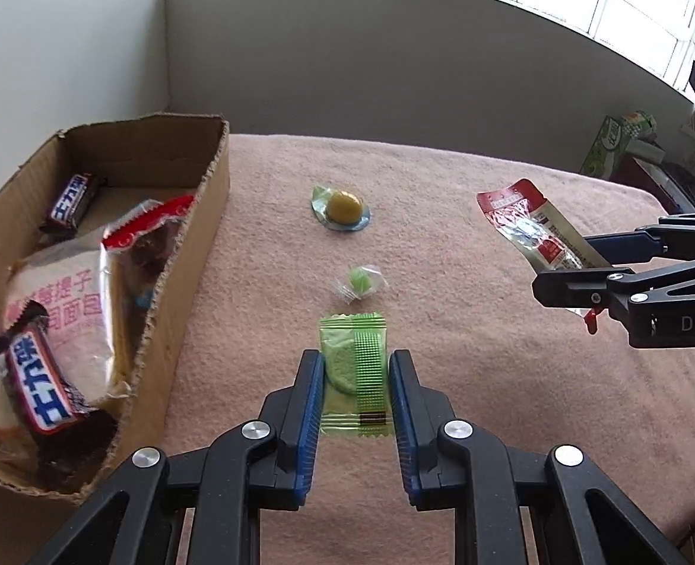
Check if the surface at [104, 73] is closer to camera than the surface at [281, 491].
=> no
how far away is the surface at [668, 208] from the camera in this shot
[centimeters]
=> 58.0
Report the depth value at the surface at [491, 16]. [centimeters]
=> 56.7
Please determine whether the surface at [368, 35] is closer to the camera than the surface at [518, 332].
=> no
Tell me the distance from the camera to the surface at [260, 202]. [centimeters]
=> 27.2
